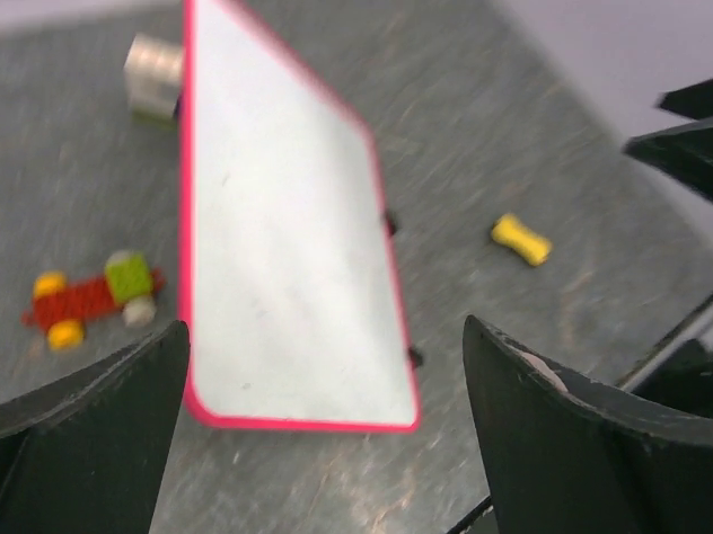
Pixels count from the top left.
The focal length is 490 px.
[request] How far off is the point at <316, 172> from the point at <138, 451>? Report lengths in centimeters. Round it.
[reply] 35 cm
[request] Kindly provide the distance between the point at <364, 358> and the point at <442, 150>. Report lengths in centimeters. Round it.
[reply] 36 cm
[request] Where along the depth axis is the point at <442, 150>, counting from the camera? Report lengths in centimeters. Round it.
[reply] 66 cm
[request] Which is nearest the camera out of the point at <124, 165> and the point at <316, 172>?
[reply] the point at <316, 172>
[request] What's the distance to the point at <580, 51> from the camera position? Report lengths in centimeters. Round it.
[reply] 81 cm
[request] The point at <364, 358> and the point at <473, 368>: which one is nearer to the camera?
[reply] the point at <473, 368>
